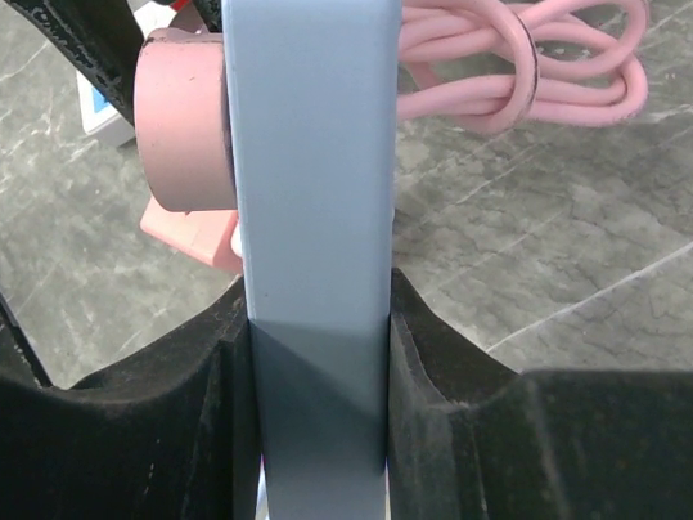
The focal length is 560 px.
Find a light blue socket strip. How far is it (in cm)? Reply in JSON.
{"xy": [311, 10], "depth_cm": 8.3}
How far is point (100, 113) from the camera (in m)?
0.397
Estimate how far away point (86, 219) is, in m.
0.420
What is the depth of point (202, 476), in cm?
8.0
